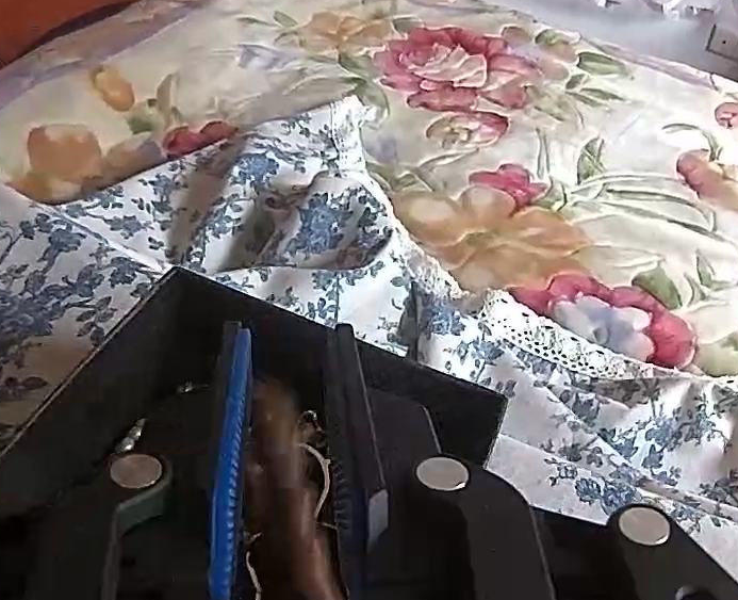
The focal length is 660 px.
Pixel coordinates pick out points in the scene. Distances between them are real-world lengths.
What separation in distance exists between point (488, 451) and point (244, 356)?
105 millimetres

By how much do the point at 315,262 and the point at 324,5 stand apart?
70.7 cm

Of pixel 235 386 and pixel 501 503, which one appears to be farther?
pixel 235 386

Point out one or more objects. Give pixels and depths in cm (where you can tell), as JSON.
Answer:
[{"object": "brown bead bracelet", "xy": [287, 505]}, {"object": "box", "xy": [121, 372], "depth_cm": 21.6}]

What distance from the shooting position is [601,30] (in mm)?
1781

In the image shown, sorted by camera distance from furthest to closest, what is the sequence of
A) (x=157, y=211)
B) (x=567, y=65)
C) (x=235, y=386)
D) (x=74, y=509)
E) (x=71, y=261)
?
(x=567, y=65)
(x=157, y=211)
(x=71, y=261)
(x=235, y=386)
(x=74, y=509)

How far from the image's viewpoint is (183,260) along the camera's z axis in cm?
63.5

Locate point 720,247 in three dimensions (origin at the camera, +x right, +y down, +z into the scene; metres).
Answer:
(0.461, -0.049, 0.770)

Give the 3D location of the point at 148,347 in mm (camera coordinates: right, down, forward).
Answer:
(-78, 19, 226)

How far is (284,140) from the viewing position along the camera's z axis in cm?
78.3

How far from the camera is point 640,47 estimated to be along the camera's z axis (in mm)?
1766

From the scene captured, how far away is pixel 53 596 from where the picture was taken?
0.196 ft

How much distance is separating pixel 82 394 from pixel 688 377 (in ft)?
1.804

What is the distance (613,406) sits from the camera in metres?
0.550

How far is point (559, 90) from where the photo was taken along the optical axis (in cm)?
100.8

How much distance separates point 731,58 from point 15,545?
2077 mm

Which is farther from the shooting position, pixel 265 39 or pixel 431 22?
pixel 431 22

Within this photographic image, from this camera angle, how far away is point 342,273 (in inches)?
22.32
